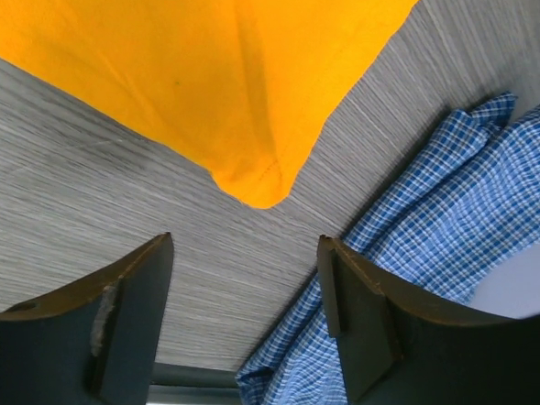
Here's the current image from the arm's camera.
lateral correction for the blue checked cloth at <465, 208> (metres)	right by 0.150
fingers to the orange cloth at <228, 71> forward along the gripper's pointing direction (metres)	0.072
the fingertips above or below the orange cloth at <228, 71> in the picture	below
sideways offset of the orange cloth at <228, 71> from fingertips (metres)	left by 0.009
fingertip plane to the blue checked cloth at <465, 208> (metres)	0.073
